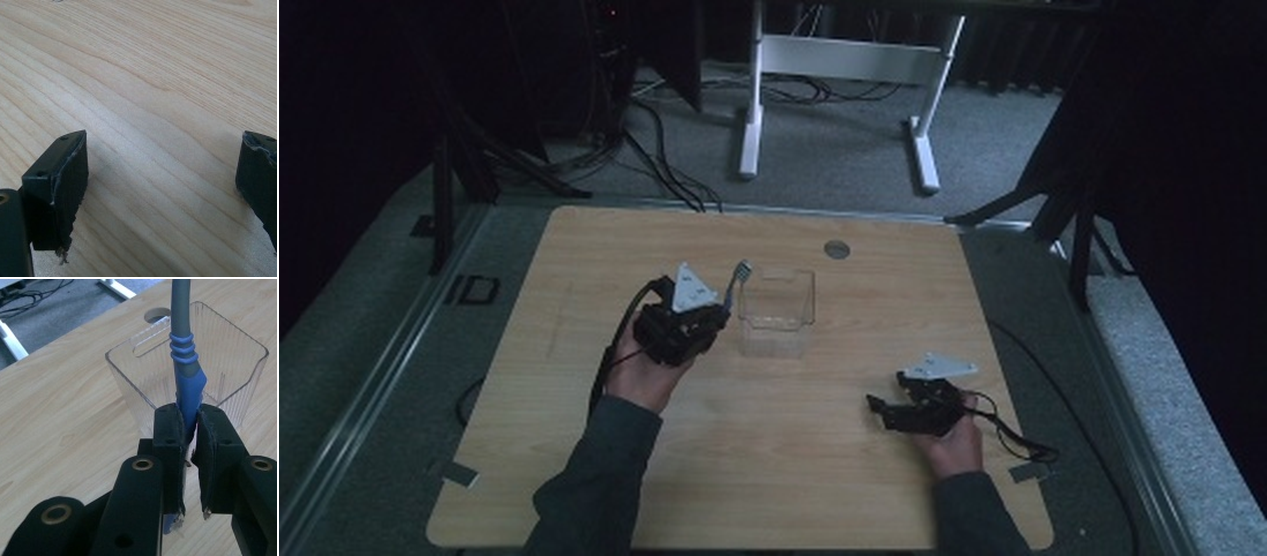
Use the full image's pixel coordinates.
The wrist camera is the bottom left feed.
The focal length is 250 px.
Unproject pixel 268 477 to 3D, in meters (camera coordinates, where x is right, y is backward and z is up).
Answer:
(0.035, -0.064, -0.016)

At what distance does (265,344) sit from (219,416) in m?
0.32

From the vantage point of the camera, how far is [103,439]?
0.30 m

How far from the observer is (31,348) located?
148.0 cm

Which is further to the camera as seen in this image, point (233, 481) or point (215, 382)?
point (215, 382)

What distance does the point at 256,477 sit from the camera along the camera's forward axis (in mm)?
64

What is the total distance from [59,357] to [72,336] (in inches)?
2.02

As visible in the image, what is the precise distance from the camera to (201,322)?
244mm

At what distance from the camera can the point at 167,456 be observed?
0.08m

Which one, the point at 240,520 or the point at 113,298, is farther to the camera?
the point at 113,298

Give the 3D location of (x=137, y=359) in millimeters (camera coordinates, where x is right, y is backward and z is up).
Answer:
(0, -236, 55)

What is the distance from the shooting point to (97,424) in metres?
0.32

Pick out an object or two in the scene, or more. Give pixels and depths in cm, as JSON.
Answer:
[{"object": "blue-grey toothbrush", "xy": [186, 377], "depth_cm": 8.9}]

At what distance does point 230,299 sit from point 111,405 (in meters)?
0.29

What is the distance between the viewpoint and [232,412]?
0.762 ft

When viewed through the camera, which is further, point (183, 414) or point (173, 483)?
point (183, 414)

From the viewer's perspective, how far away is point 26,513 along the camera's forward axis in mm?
271

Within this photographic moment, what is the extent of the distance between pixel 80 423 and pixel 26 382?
126 mm
